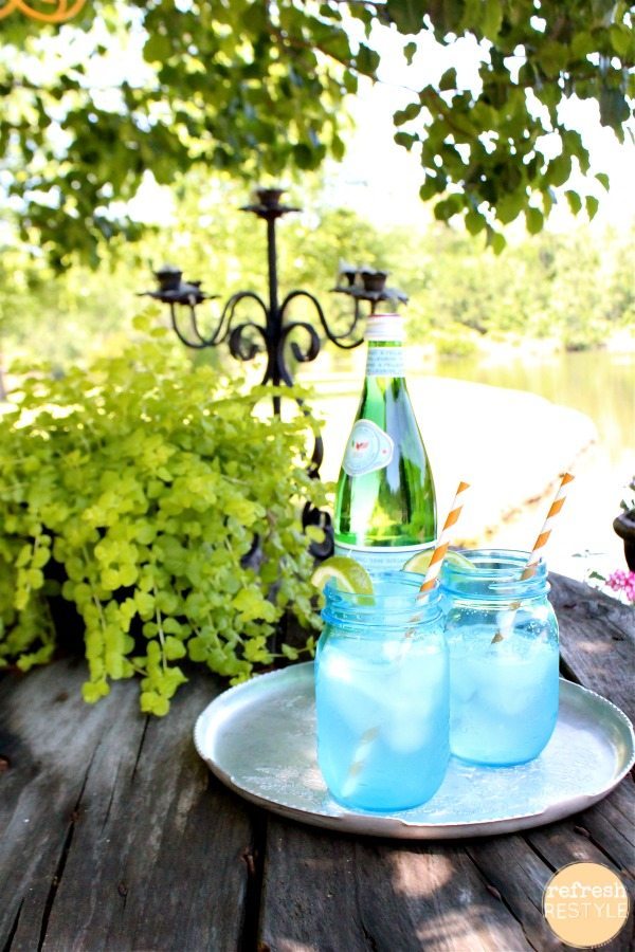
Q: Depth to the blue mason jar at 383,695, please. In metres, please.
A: Approx. 0.700 m.
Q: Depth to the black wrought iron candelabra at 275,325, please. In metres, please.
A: Approx. 1.302 m.
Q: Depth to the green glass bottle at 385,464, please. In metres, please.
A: Approx. 0.982 m.
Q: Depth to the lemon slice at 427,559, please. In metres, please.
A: Approx. 0.745 m.
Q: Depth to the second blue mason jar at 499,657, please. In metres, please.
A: Approx. 0.753 m.
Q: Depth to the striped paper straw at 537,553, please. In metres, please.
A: Approx. 0.748 m.
